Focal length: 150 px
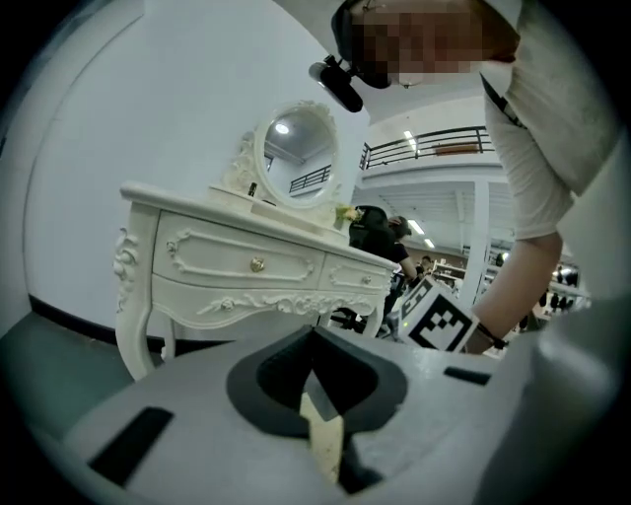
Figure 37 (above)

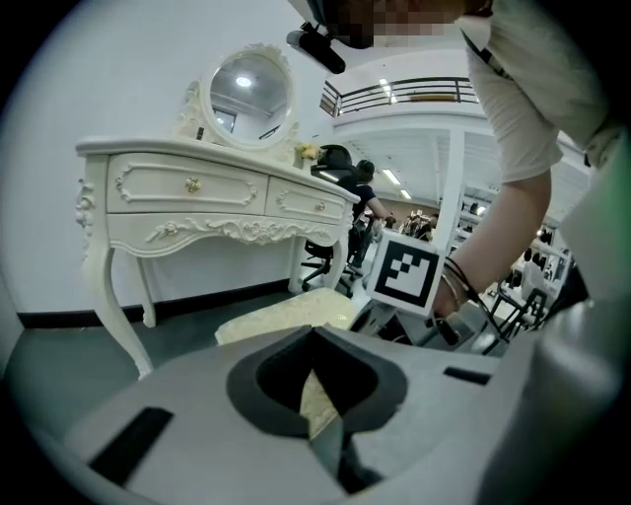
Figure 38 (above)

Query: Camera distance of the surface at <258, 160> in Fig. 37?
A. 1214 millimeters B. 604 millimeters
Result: B.
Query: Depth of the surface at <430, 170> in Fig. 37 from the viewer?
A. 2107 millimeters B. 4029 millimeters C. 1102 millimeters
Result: A.
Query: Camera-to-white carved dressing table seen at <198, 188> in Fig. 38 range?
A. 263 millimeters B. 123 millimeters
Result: A.
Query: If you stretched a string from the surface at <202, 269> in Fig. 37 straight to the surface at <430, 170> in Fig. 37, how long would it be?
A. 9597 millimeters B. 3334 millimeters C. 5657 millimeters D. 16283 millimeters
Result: B.
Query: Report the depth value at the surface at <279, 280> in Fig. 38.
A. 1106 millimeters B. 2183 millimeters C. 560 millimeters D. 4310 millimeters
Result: A.
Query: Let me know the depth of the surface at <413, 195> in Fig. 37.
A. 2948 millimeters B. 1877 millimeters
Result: A.
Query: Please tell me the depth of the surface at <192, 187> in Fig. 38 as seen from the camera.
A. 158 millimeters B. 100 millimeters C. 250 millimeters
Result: C.
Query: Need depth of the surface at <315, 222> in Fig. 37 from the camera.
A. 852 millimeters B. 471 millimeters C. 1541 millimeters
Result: A.
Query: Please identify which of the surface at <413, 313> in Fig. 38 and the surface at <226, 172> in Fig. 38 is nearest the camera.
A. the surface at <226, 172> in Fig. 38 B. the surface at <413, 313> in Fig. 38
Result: B.
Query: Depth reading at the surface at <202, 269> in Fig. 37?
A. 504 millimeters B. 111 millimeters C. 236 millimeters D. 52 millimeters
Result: C.
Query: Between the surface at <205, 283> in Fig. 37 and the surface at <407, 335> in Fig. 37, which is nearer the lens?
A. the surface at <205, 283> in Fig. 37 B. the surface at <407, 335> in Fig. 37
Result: B.
